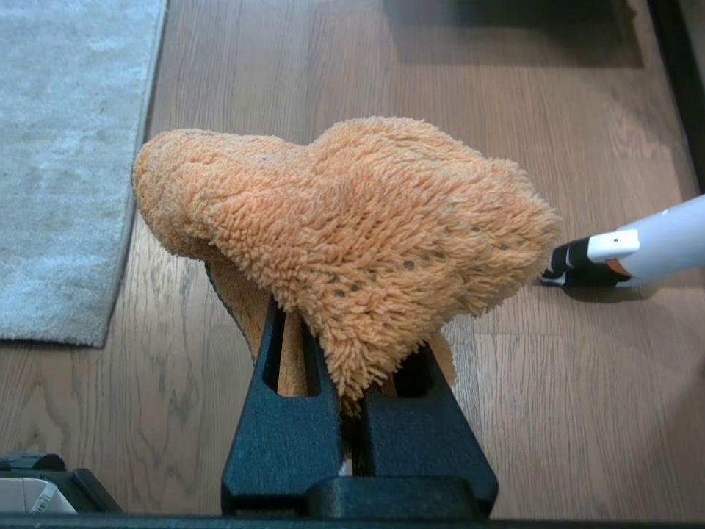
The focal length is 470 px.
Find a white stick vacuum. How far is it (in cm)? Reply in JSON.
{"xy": [701, 232], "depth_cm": 51.9}
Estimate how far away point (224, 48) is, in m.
0.85
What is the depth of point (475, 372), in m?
0.67
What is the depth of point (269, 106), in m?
0.81
